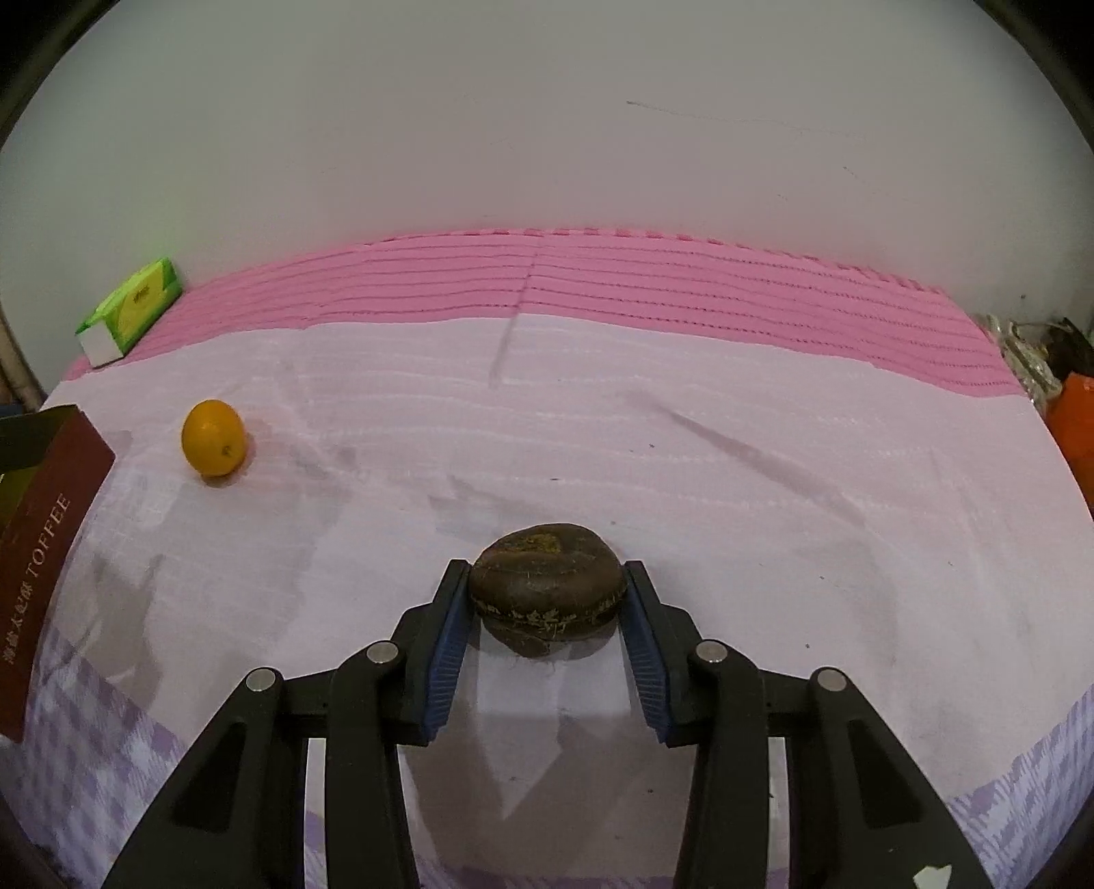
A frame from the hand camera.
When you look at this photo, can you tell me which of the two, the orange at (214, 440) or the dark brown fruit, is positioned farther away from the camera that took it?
The orange
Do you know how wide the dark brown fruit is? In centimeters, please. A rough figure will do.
4 centimeters
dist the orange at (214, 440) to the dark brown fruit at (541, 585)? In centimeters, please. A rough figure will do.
16 centimeters
